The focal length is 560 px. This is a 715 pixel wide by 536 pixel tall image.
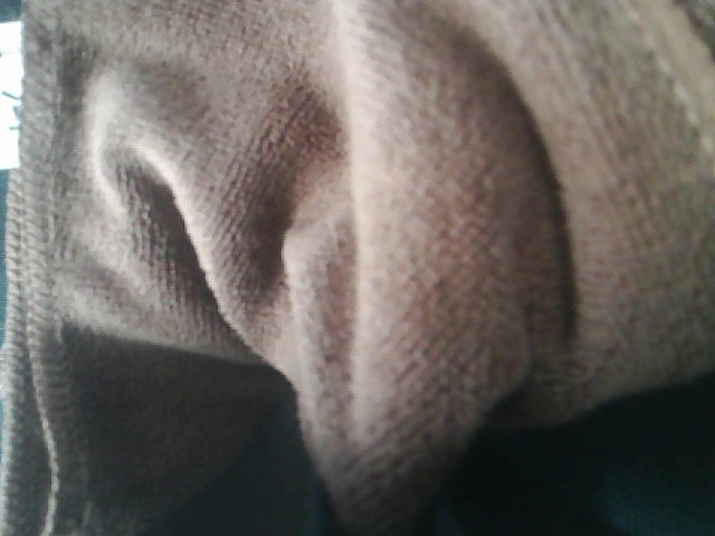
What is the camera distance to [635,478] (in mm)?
86

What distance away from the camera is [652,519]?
85mm

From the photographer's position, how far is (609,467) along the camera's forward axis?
8.8cm

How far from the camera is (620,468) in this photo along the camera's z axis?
0.088 meters

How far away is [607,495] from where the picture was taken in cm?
8.9
